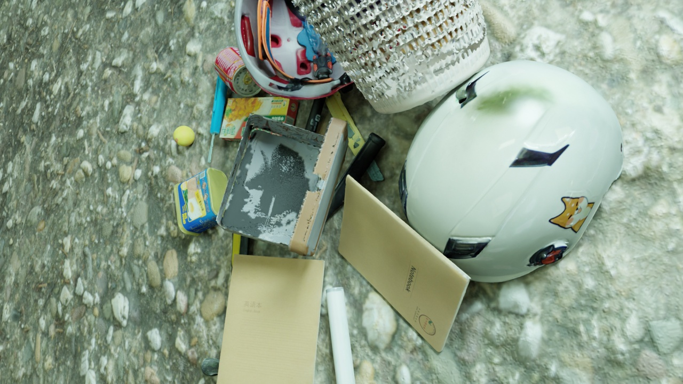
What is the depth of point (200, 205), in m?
0.853
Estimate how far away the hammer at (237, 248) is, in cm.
81.1
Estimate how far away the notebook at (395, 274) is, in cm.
62.3
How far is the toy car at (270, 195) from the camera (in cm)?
81.0
